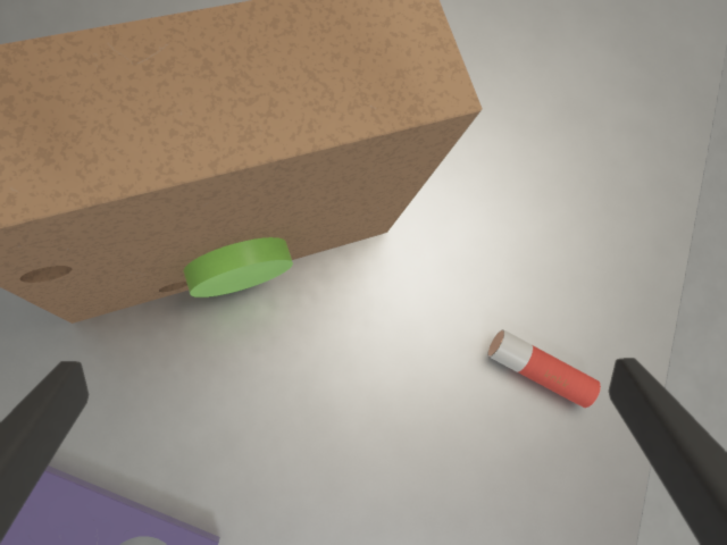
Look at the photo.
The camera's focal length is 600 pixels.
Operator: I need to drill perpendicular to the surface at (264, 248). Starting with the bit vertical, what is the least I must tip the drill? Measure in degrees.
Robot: 29°
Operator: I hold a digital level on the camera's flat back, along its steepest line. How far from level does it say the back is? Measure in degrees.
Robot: 17°
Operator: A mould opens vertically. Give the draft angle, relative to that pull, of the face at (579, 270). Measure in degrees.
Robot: 90°
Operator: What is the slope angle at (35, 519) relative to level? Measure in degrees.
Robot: 0°
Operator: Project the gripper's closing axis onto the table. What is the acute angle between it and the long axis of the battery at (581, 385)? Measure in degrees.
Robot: 27°
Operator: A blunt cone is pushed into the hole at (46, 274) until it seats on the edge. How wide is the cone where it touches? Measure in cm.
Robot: 1.8cm
